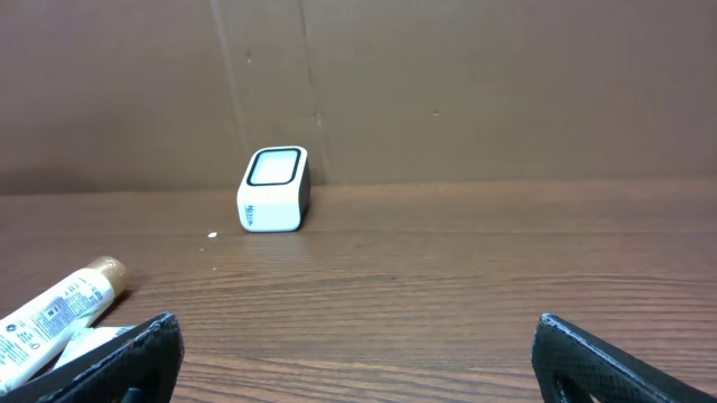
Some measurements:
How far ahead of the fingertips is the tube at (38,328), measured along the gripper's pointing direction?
6.9 inches
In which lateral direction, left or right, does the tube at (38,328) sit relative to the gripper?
left
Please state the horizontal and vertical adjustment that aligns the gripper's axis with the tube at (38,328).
left 11.4 inches / down 6.7 inches
